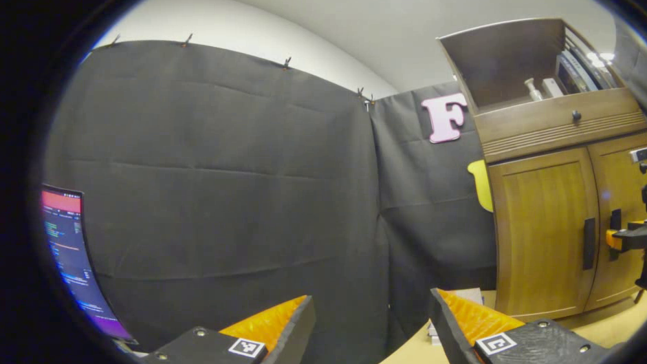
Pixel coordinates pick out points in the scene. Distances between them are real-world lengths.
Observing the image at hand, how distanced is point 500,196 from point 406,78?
2.99m

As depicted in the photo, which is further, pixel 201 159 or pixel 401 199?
pixel 401 199

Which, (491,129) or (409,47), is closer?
(491,129)

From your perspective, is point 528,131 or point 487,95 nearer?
point 528,131

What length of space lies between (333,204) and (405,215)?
402 millimetres

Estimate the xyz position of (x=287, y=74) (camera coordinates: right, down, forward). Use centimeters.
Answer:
(-21.3, -62.7, 101.7)

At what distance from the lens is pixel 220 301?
547mm

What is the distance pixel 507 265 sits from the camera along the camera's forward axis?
0.35 m

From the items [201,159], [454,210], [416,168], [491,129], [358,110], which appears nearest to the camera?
[491,129]

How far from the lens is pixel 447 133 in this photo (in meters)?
1.07

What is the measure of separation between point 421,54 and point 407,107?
5.703 feet

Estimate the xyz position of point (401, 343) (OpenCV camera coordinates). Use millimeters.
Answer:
(398, 1091, 910)

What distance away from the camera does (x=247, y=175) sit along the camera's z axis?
29.52 inches

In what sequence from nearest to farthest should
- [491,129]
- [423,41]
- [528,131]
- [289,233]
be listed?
1. [528,131]
2. [491,129]
3. [289,233]
4. [423,41]

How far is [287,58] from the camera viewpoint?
3.398 ft

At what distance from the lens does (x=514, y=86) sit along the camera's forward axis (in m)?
0.66

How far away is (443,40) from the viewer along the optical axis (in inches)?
23.65

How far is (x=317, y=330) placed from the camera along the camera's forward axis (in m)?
0.69

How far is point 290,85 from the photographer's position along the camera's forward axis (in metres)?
1.01

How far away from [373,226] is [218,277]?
2.554ft

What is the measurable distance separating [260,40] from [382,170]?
1668 millimetres

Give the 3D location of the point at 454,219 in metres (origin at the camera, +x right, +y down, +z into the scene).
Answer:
(0.640, 0.210, 0.928)

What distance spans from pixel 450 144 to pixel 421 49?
202.6 cm
